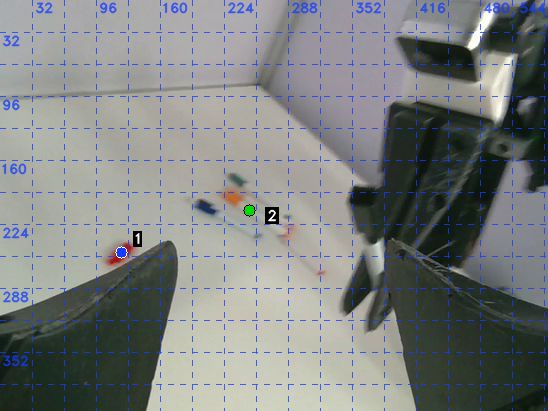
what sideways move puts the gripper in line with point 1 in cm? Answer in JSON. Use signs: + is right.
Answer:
{"right_cm": -18.9}
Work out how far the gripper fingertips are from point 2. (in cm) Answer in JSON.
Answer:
{"estimate_cm": 42.4}
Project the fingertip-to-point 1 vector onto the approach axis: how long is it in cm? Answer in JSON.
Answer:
{"estimate_cm": 15.0}
